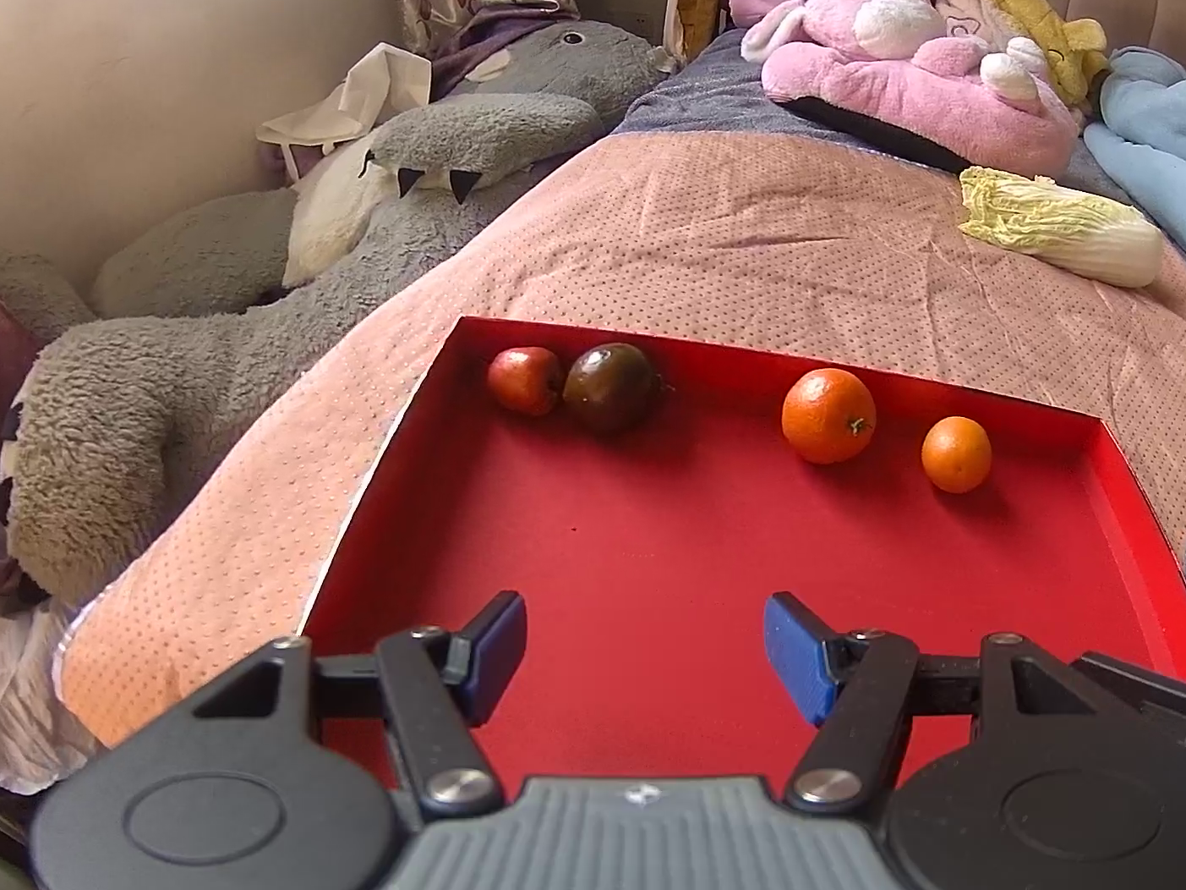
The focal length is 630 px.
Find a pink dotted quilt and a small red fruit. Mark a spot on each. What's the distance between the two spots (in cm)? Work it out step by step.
Pink dotted quilt: pixel (763, 245), depth ≈ 39.7 cm
Small red fruit: pixel (524, 381), depth ≈ 25.3 cm
Difference across the image ≈ 16.7 cm
Depth difference = 39.7 − 25.3 = 14.4 cm
Straight-line distance = √(difference across the image² + depth difference²) = √(16.7² + 14.4²) = 22.1 cm
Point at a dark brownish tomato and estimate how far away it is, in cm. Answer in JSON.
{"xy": [611, 389], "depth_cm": 24.8}
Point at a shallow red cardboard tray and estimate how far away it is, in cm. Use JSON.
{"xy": [1131, 524], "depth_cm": 23.8}
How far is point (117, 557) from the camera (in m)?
0.41
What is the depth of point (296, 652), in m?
0.09
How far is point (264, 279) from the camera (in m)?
0.78
